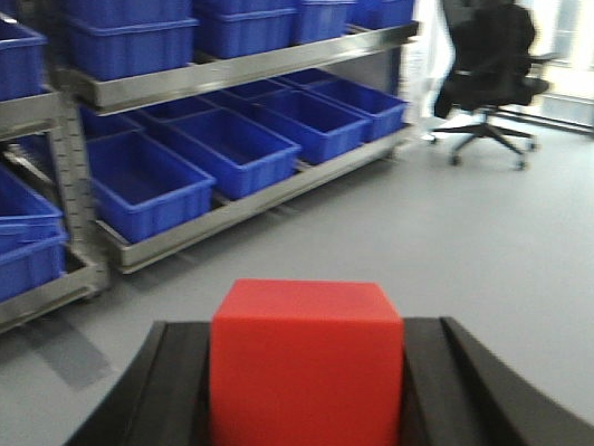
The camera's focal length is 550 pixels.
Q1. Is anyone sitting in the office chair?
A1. No, the office chair is unoccupied.

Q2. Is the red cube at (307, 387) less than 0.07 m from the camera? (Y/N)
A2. N

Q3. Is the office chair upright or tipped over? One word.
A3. Upright

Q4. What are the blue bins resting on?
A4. Metal shelves

